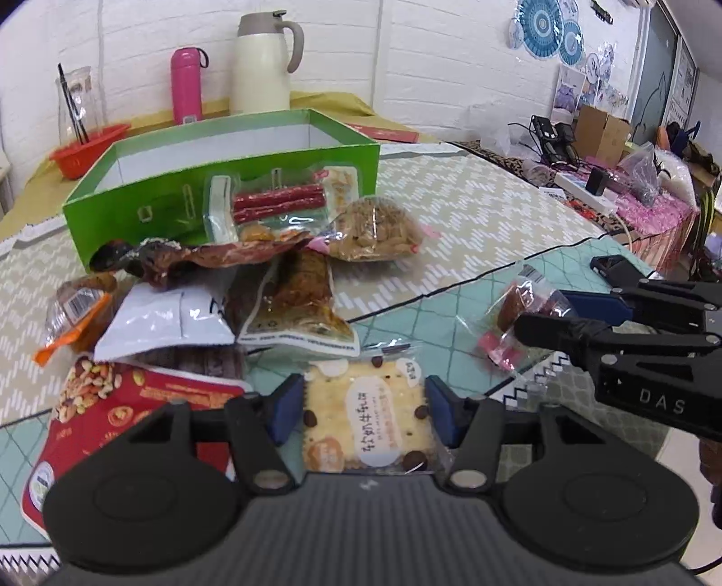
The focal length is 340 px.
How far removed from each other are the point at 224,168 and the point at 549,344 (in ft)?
0.810

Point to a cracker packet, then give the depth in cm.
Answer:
(365, 414), 14.0 cm

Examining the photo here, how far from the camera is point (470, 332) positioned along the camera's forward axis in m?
0.209

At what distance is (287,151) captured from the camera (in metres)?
0.241

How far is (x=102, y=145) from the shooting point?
1.303ft

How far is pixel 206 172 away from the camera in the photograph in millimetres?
220

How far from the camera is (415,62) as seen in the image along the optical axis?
2.498ft

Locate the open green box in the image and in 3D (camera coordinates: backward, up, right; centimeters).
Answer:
(169, 197), at (-21.6, 7.9, -15.6)

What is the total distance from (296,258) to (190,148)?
0.304 m

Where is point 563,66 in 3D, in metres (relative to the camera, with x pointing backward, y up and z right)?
(-0.981, 0.976, 0.802)

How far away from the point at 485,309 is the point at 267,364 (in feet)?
0.487

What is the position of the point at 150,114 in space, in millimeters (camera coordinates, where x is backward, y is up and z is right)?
(-531, 405, -486)

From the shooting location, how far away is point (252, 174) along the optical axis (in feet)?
0.782

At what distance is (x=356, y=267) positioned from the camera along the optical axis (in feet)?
0.819

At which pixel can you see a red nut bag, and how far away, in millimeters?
(113, 405), 126 millimeters

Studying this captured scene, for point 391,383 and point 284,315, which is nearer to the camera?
point 391,383

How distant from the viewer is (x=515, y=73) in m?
0.921

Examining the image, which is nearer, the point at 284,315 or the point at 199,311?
the point at 199,311

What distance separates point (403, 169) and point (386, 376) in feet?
1.145

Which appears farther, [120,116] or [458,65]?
[458,65]
